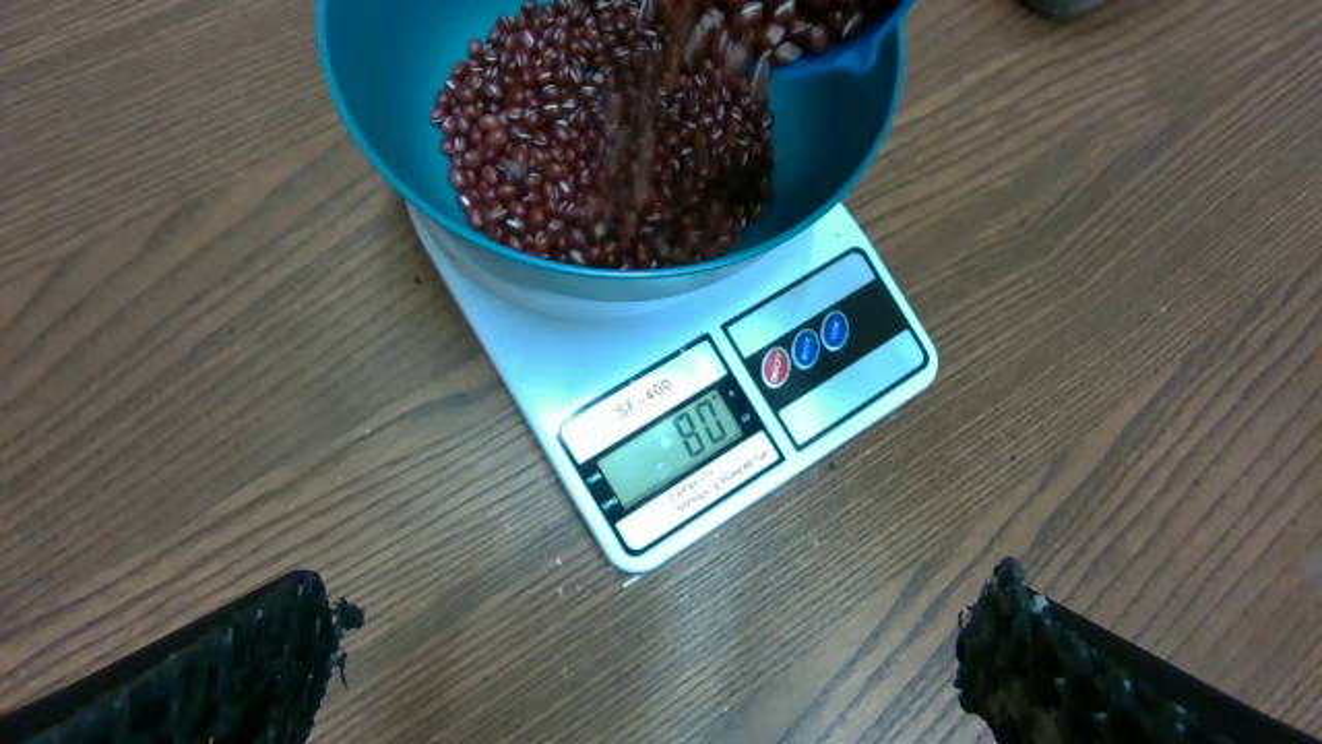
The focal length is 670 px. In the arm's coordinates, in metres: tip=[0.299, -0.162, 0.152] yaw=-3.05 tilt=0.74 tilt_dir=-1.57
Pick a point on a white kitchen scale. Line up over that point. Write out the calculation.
White kitchen scale: at (690, 393)
Going straight down, the gripper lands at: (621, 585)
Error right in the picture ≈ 0.023 m
Error up in the picture ≈ 0.068 m
Picture right, in the arm's axes = (cos(yaw), sin(yaw)) = (cos(-3.05), sin(-3.05)) = (-0.996, -0.091)
Picture up, in the arm's axes = (-sin(yaw), cos(yaw)) = (0.091, -0.996)
Move = error right × picture right + error up × picture up = 0.023 × (-0.996, -0.091) + 0.068 × (0.091, -0.996) = (-0.017, -0.070) m
Goal = tip + move = (0.299, -0.162) + (-0.017, -0.070) = (0.282, -0.232) m
Distance to move = √((-0.017)² + (-0.070)²) = 0.072 m
Lined up already (within 0.02 m)? 0.072 ≥ 0.02, so no
